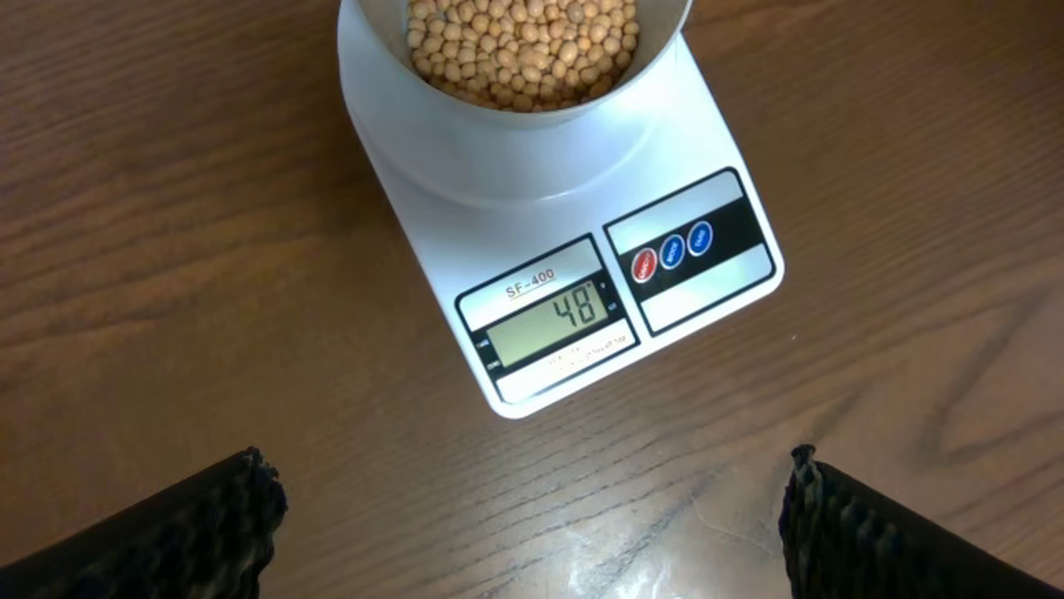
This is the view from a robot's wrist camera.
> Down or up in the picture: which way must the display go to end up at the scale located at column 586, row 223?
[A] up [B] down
A
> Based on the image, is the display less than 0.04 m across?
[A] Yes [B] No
A
